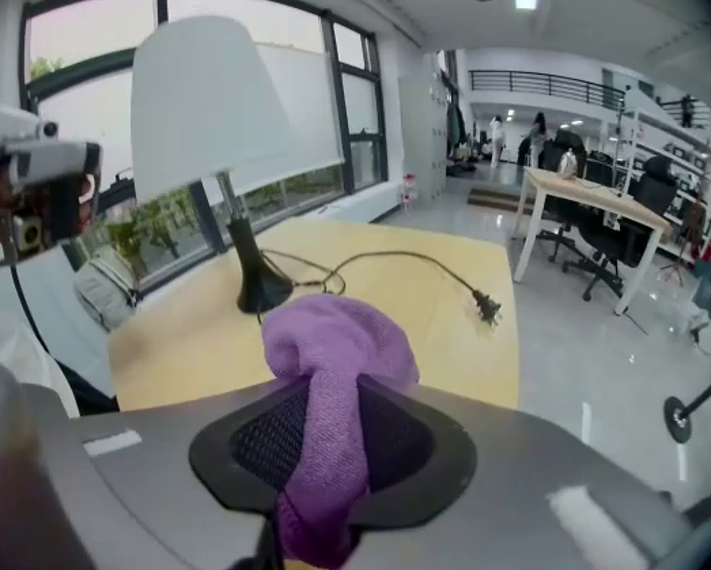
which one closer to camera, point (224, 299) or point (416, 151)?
Point (224, 299).
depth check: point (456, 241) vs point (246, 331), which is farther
Point (456, 241).
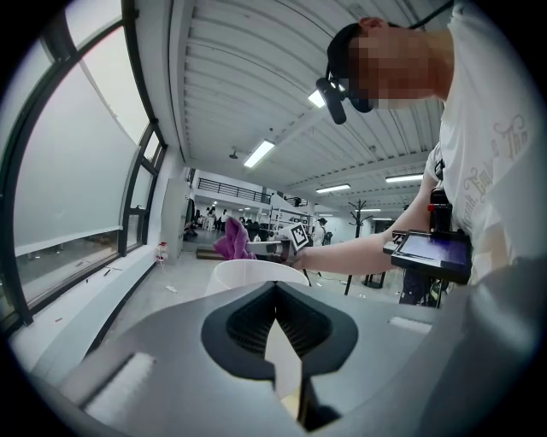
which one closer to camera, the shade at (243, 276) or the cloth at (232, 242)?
The shade.
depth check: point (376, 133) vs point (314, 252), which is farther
Point (376, 133).
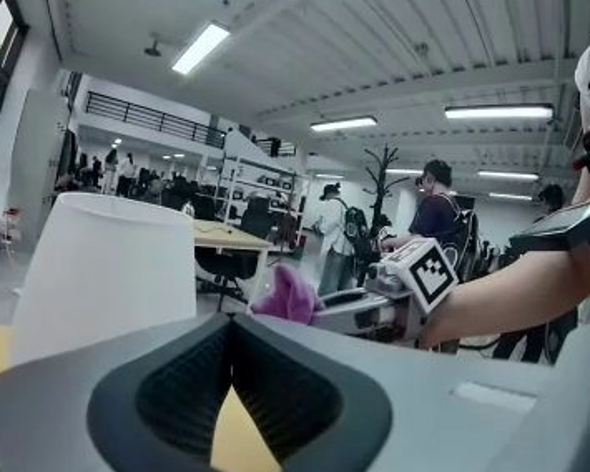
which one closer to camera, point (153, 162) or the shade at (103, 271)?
The shade at (103, 271).
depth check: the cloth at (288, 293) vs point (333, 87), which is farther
Point (333, 87).
